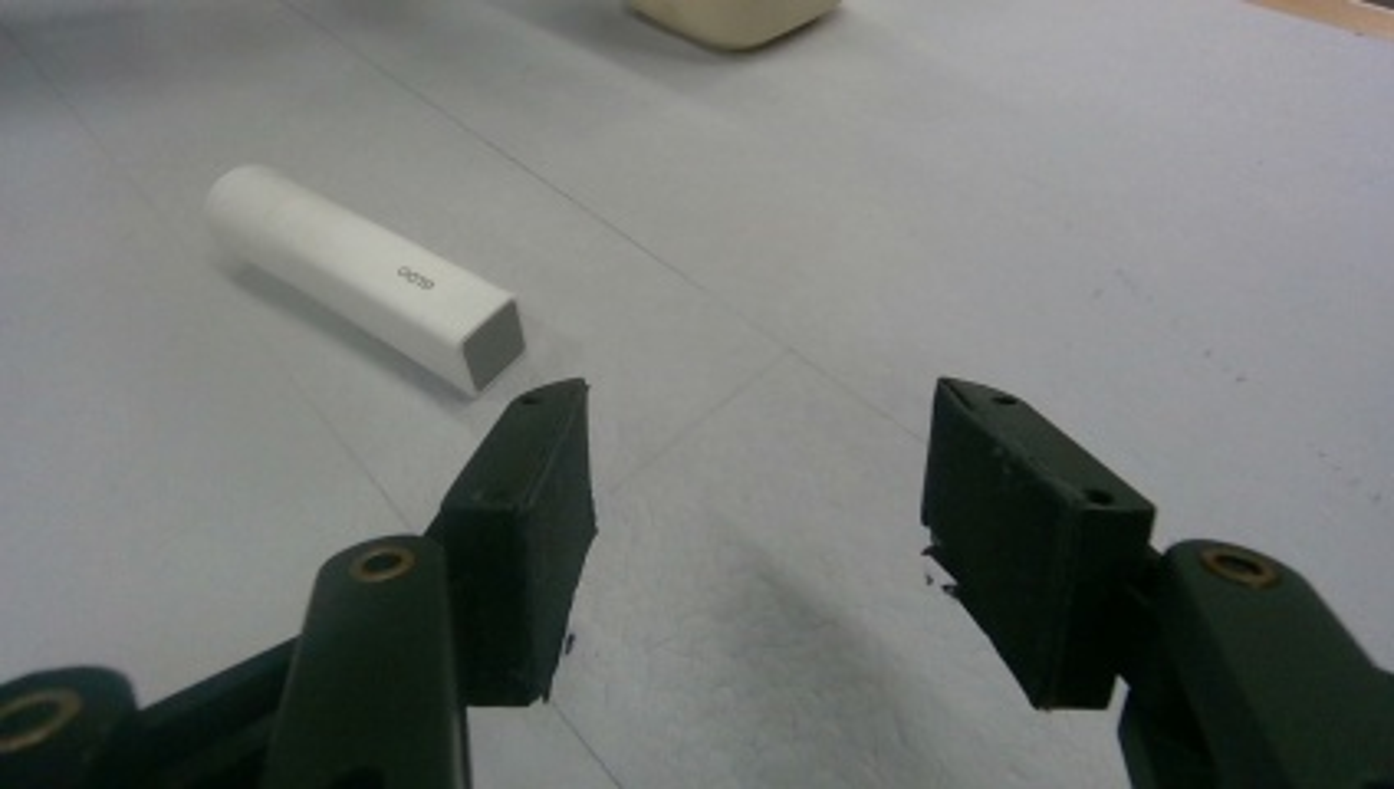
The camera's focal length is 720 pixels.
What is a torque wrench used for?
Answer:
A torque wrench is used to tighten a bolt or nut to a set torque.
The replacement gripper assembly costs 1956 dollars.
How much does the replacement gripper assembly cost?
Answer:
The replacement gripper assembly costs 1956 dollars.
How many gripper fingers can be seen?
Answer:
Two fingers
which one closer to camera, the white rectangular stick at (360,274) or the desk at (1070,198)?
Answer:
the white rectangular stick
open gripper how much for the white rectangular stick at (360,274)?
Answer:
0.9in
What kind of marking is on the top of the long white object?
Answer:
It has a short line of small dark lettering near one end.
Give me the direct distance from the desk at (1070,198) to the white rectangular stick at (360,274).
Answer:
7.9in
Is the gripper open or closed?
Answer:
The gripper is open, with nothing between its fingers.
